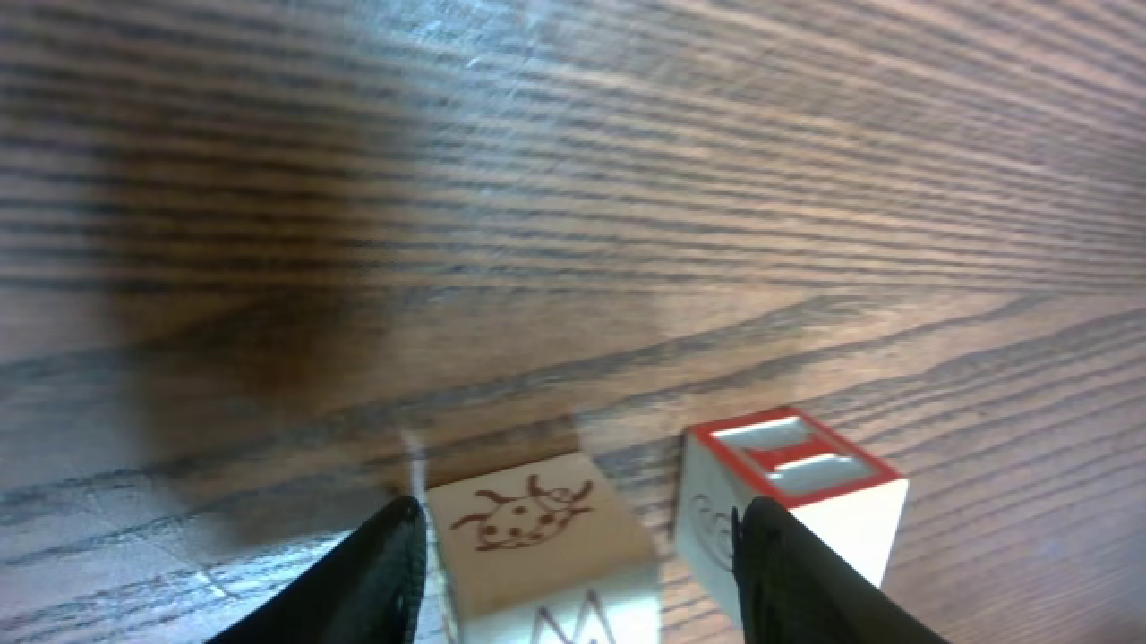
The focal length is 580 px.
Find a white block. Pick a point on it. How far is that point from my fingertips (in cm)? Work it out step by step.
Where the fingertips would meet: pixel (570, 528), depth: about 9.5 cm
White block: pixel (550, 564), depth: about 8.3 cm
Ahead = object depth - fingertip depth = 8.3 - 9.5 = -1.2 cm
Right of the fingertips: about -0.3 cm
Down from the fingertips: about 0.1 cm
Total distance = sqrt(ahead^2 + right^2 + down^2) = sqrt((-1.2)^2 + (-0.3)^2 + 0.1^2) = 1.2 cm
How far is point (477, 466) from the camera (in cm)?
10.4
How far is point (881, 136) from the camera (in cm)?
11.7
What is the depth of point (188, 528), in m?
0.088
